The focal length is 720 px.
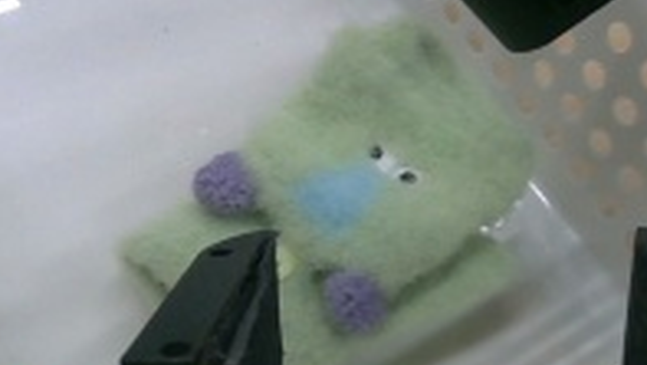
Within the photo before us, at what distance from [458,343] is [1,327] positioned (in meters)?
0.13

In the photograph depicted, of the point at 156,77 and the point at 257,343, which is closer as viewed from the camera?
the point at 257,343

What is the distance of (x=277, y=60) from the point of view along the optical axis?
0.27 meters

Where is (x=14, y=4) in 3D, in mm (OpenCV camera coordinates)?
(-108, -62, 269)

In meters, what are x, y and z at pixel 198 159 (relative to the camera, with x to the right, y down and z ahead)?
(-0.040, -0.007, 0.242)

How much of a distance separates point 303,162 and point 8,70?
0.12 metres

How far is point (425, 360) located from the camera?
212 mm

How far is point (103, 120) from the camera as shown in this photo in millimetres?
247

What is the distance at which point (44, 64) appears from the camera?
0.26 metres

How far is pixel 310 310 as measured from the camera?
178 mm

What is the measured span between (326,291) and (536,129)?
0.11 m

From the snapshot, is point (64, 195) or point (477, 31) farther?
point (477, 31)

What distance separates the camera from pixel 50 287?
0.21 metres

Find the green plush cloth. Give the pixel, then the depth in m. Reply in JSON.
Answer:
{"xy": [362, 221], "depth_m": 0.183}

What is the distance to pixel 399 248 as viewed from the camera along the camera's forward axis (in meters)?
0.18

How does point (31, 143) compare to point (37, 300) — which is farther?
point (31, 143)

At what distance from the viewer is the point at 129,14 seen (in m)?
0.27

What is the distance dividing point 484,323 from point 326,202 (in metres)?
0.07
